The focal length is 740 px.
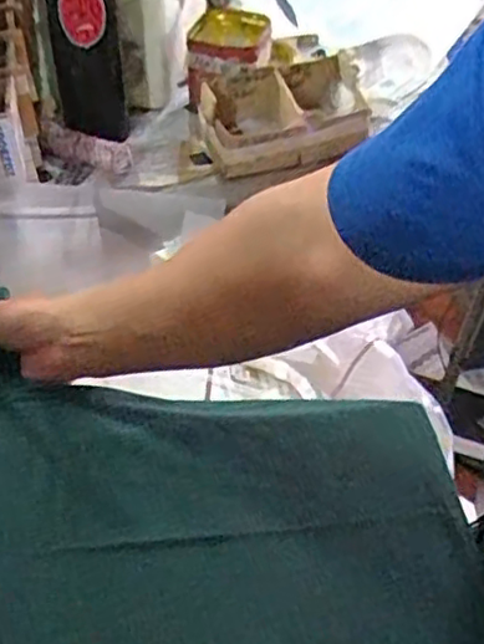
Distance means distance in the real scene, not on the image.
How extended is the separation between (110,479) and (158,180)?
1.460 ft

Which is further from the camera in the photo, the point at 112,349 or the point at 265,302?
the point at 112,349

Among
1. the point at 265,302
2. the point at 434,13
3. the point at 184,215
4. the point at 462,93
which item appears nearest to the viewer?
the point at 462,93

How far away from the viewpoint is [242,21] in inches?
37.77

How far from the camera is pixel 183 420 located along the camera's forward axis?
0.559 meters

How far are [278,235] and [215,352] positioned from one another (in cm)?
9.7

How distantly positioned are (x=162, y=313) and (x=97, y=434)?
11.5cm

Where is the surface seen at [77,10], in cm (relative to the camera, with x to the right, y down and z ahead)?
(-17.2, -32.1, 79.4)

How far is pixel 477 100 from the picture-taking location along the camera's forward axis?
12.59 inches

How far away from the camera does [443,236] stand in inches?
14.22

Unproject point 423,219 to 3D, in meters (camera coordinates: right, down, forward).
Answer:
(0.084, -0.047, 0.363)

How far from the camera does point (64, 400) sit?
570mm

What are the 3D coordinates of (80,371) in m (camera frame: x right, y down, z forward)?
(-0.126, 0.038, 0.567)

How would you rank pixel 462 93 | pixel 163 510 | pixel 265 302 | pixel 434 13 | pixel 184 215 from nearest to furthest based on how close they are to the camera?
pixel 462 93, pixel 265 302, pixel 163 510, pixel 184 215, pixel 434 13

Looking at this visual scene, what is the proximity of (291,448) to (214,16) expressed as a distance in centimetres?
61.3

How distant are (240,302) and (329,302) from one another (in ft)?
0.188

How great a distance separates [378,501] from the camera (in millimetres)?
516

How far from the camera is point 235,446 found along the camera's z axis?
53.4 centimetres

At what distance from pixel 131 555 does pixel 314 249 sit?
0.771 ft

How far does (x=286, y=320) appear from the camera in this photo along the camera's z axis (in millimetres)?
458

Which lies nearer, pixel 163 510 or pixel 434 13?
pixel 163 510

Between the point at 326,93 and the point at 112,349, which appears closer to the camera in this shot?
the point at 112,349

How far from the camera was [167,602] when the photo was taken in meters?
0.469
